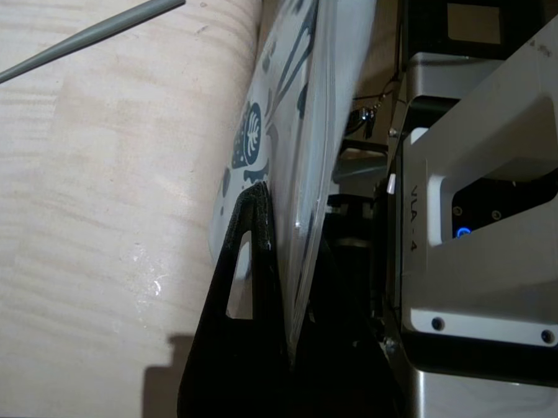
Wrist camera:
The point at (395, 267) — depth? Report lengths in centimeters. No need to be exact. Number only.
40

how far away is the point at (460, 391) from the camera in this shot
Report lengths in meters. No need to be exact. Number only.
0.34

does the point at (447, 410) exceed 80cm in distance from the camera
no

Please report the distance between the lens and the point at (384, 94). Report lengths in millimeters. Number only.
494

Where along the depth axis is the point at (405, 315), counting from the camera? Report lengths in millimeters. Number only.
375

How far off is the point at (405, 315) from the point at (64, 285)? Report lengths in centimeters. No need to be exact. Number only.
28

